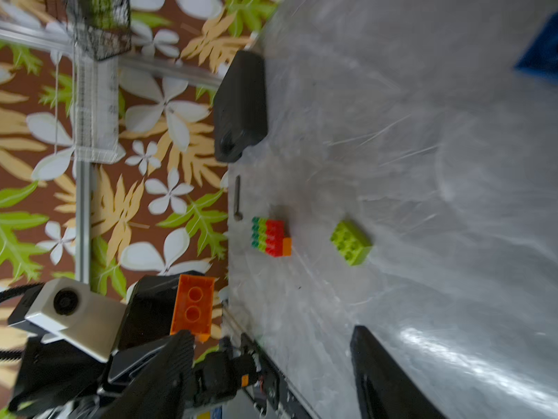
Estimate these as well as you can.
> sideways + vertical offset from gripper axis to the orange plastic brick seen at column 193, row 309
Left: 57 millimetres; down: 60 millimetres
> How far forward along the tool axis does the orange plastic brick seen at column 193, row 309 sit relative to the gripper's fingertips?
68 millimetres
